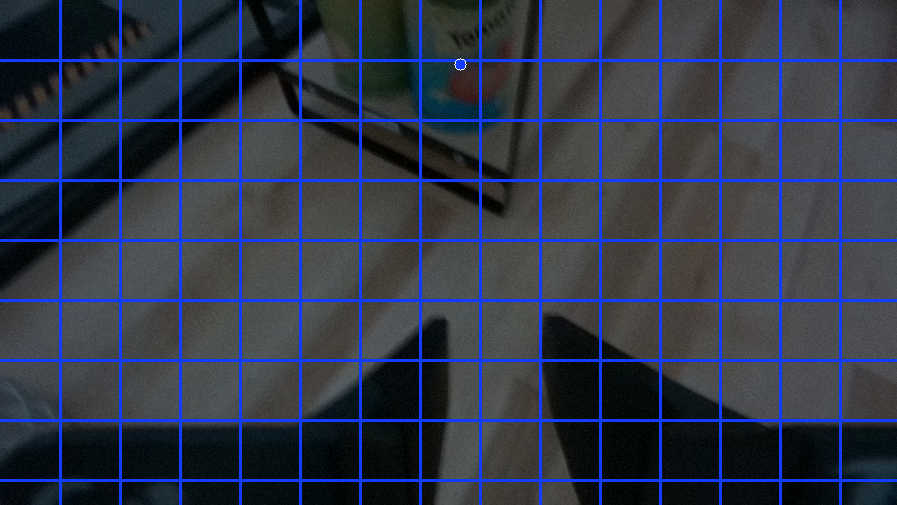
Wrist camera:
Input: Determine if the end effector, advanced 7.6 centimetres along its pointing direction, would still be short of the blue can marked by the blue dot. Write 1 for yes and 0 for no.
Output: 1
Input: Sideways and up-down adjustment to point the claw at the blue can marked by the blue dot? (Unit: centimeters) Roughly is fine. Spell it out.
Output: one centimetre to the left and seven centimetres up
